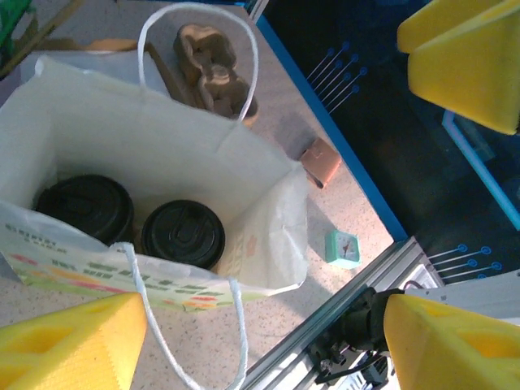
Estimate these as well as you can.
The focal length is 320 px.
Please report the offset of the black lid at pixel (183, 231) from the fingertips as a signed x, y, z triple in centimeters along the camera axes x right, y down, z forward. (-8.1, 0.5, 23.6)
